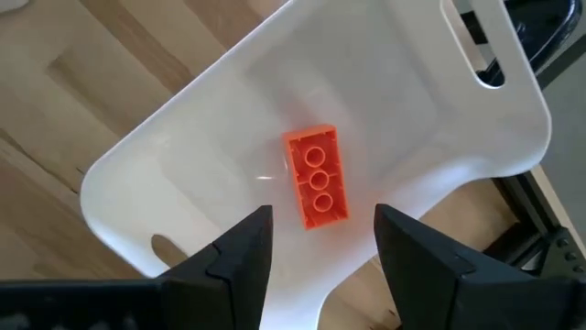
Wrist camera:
The spot at (377, 96) is at a depth of 210 mm.
The segment joining the spot at (286, 317) and the spot at (163, 69) has a length of 166 mm.
Measured from the camera, the spot at (163, 69) is 183 mm away.
